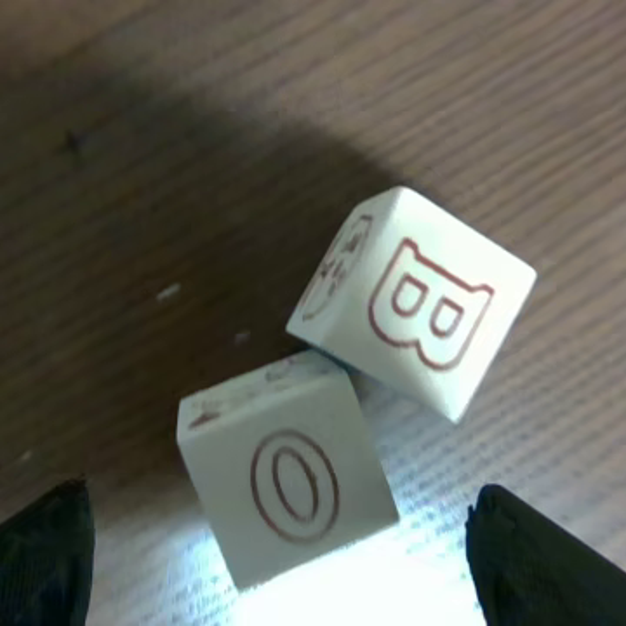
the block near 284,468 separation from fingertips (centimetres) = 1
